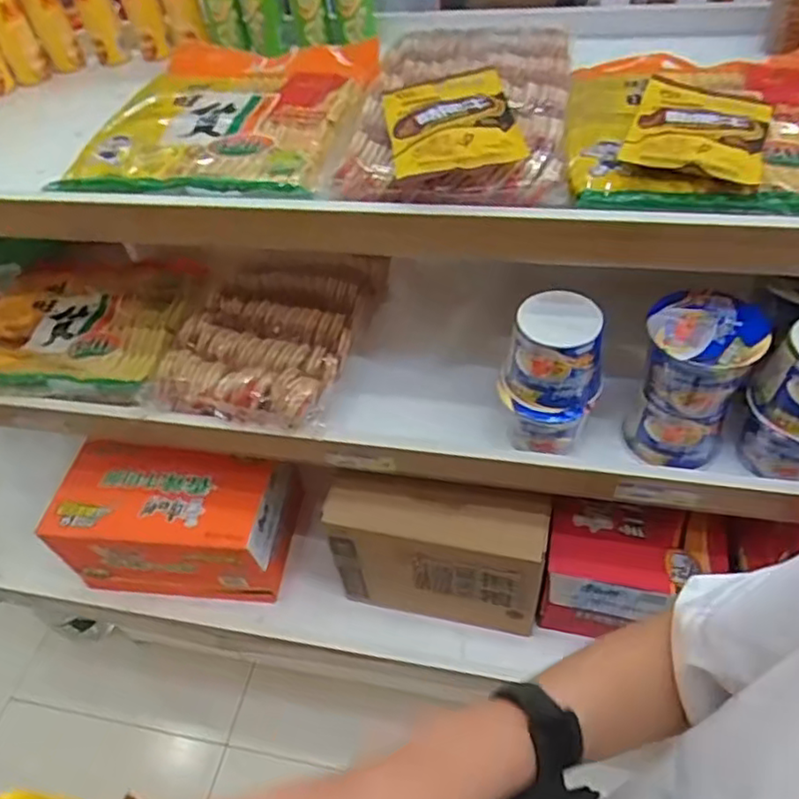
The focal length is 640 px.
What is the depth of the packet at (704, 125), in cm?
79.0
